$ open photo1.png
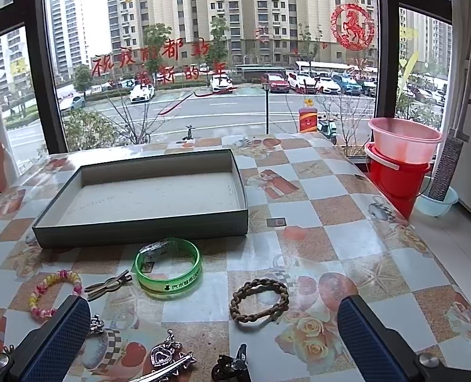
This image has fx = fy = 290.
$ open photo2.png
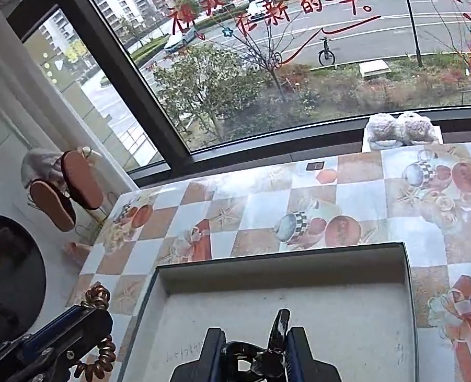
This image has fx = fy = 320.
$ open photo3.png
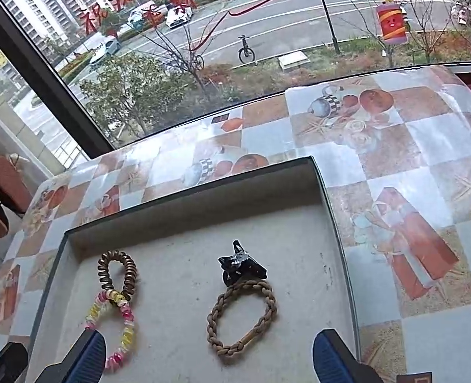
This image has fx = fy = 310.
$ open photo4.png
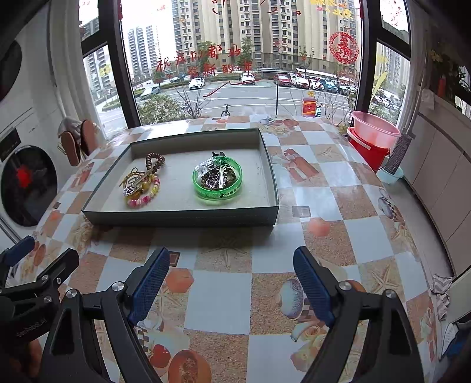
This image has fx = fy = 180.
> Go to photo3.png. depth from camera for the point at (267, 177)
275 mm.
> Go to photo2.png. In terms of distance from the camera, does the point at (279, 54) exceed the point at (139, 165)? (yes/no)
No.
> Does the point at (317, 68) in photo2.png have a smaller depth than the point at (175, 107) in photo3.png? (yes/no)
Yes.
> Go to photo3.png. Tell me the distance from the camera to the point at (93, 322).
253 mm.
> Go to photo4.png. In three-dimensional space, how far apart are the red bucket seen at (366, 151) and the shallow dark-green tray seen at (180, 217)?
1200 mm.
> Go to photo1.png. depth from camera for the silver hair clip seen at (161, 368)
194 mm.
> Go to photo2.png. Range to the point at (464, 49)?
824 mm.
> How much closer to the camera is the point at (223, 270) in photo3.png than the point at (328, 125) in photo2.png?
916 mm.
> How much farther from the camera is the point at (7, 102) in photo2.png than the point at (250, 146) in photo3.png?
700 mm.
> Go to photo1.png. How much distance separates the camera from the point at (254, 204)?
423 mm.
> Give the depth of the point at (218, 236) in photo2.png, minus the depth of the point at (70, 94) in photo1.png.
-820 mm.
